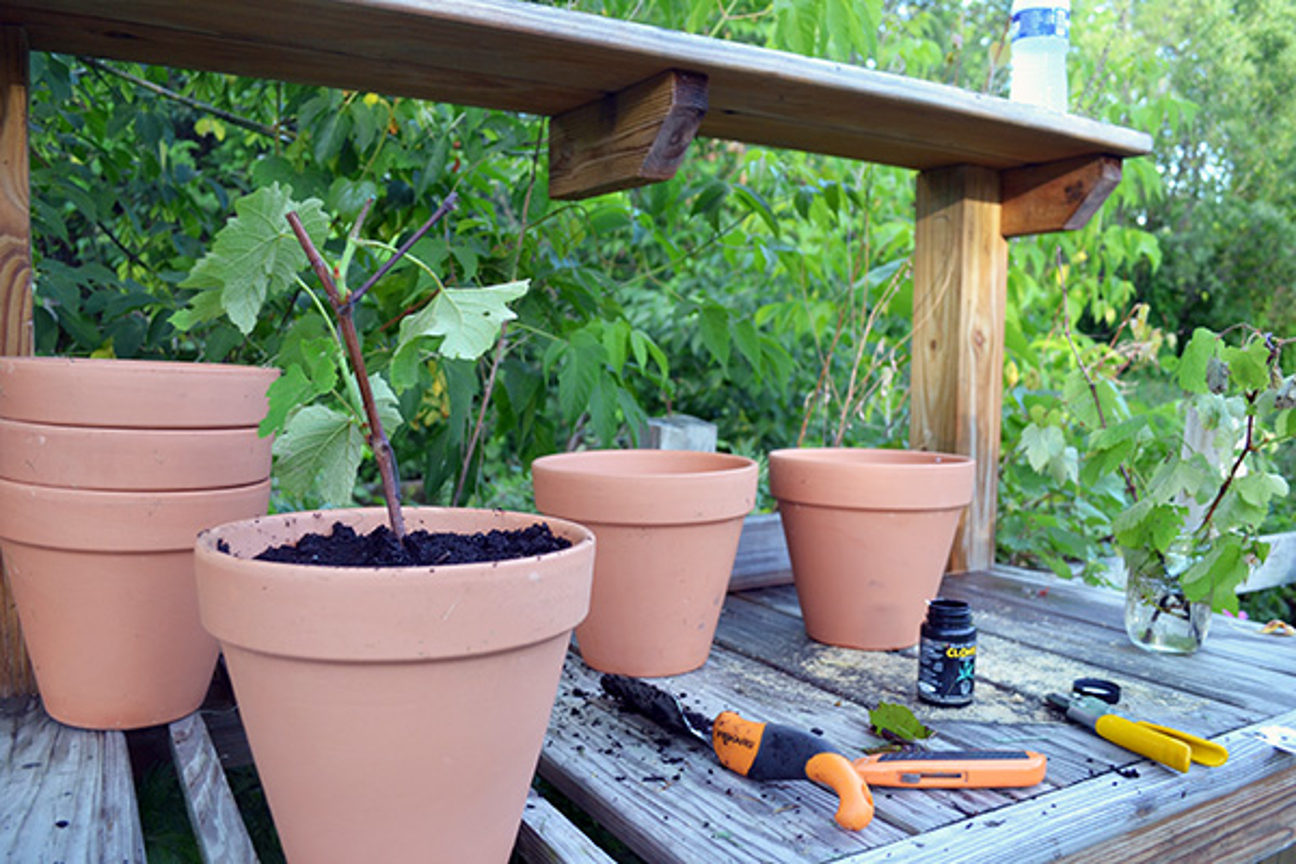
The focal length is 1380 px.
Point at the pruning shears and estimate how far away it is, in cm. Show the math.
Location: (1139, 733)
Edges: (1046, 698), (1223, 763)
Apparent size = sqrt((1223 - 1046)^2 + (763 - 698)^2) = 189 px
True size: about 14.0 cm
Distance = focal length * true size / apparent size = 1380 * 14.0 / 189 = 102.2 cm
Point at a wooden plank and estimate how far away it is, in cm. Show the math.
Location: (962, 335)
Edges: (957, 167), (970, 569)
Apparent size = sqrt((970 - 957)^2 + (569 - 167)^2) = 402 px
True size: about 46.1 cm
Distance = focal length * true size / apparent size = 1380 * 46.1 / 402 = 158.3 cm
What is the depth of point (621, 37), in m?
1.100
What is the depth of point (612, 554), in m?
1.163
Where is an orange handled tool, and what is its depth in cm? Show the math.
Location: (791, 763)
Edges: (713, 724), (871, 802)
Apparent size = sqrt((871 - 713)^2 + (802 - 724)^2) = 176 px
True size: about 12.3 cm
Distance = focal length * true size / apparent size = 1380 * 12.3 / 176 = 96.4 cm
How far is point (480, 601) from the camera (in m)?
0.815
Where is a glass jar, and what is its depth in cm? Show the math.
Location: (1163, 601)
Edges: (1150, 554), (1176, 653)
Apparent size = sqrt((1176 - 1150)^2 + (653 - 554)^2) = 102 px
True size: about 9.6 cm
Distance = focal length * true size / apparent size = 1380 * 9.6 / 102 = 129.9 cm
